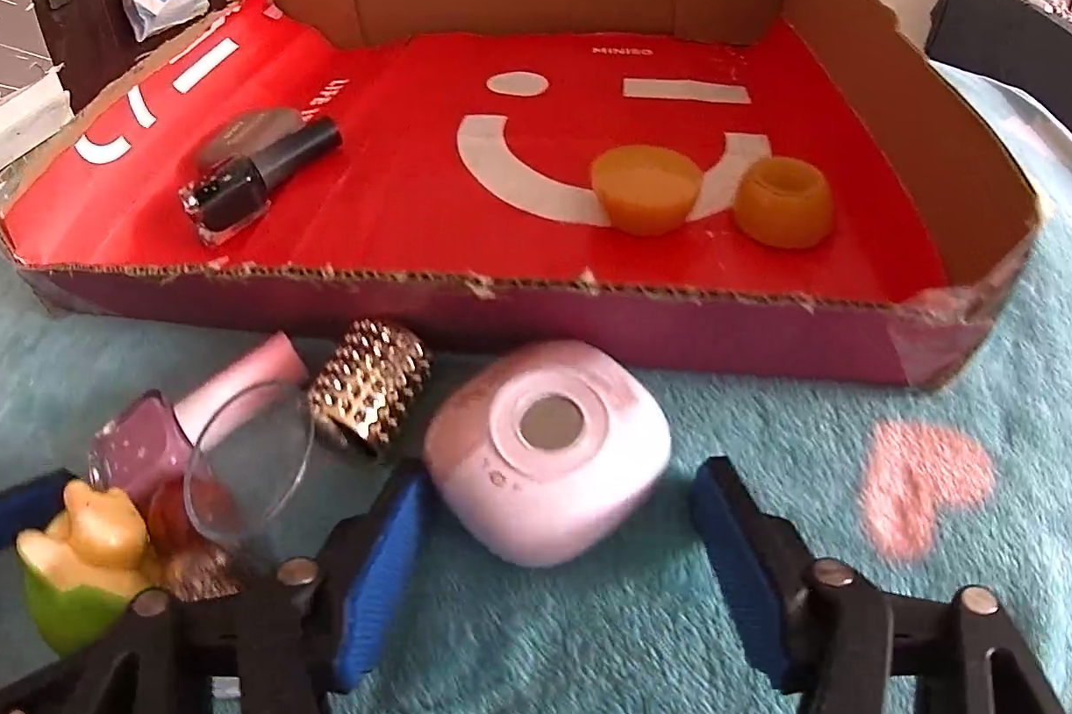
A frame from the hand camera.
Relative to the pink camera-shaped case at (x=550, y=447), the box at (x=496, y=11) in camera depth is farther.
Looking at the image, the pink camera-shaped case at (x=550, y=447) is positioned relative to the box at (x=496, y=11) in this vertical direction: down.
